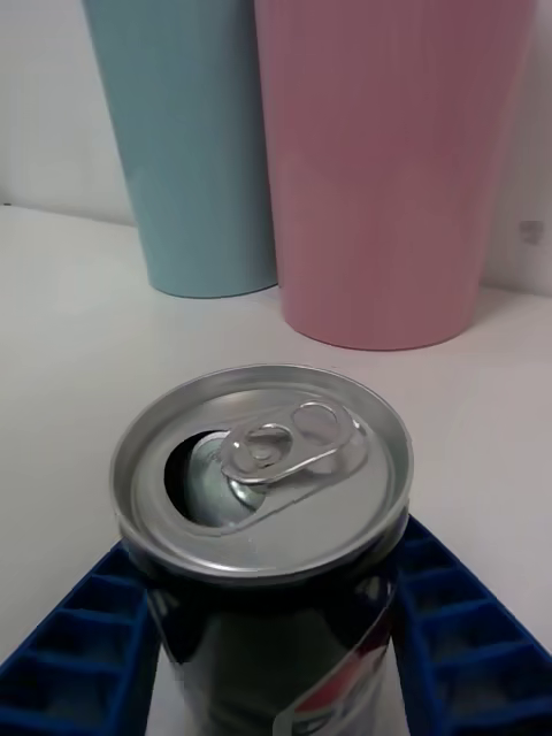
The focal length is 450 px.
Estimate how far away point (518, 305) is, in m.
0.349
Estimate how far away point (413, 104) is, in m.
0.224
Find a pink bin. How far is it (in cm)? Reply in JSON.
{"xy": [385, 154], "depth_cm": 23.9}
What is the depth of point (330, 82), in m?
0.229
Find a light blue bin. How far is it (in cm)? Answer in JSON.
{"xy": [184, 100], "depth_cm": 31.1}
